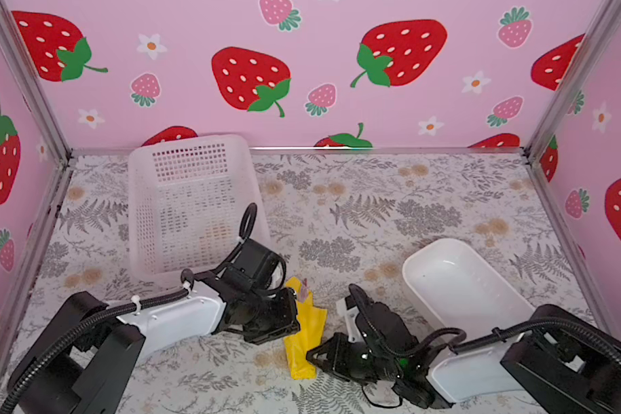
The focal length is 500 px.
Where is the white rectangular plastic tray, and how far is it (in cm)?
(442, 279), 100.7 cm
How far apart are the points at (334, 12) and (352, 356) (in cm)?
66.5
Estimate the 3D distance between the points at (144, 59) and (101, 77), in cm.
11.6
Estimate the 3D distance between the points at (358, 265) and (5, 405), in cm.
73.9
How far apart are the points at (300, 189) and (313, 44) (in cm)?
32.8
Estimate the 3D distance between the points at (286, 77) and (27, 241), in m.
0.696
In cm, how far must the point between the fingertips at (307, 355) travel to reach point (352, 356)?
11.9
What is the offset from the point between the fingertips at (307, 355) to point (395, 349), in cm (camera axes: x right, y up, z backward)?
11.5, 6.7, 18.0
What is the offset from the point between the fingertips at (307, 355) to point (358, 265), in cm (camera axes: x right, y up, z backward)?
11.5, 14.7, -13.0
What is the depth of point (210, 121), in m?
1.217
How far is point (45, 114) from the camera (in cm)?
115.9
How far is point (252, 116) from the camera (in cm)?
119.2
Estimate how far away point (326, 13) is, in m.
1.007
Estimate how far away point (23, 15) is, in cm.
99.7
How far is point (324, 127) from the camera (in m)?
1.224
